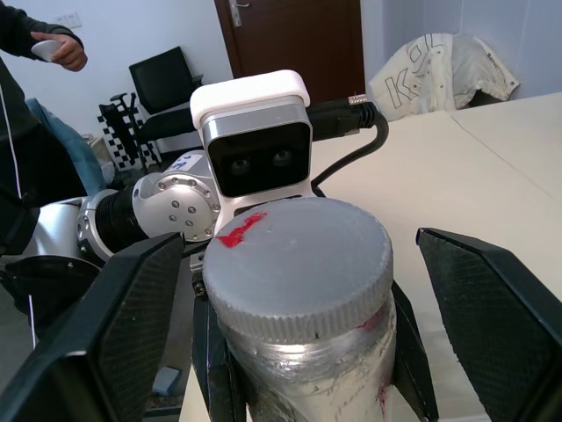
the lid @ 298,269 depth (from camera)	2.9 in
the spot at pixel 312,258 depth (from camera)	3.0 in
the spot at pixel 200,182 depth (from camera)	9.3 in
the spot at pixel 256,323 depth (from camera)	2.6 in
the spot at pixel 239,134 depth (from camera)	4.9 in
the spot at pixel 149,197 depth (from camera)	9.5 in
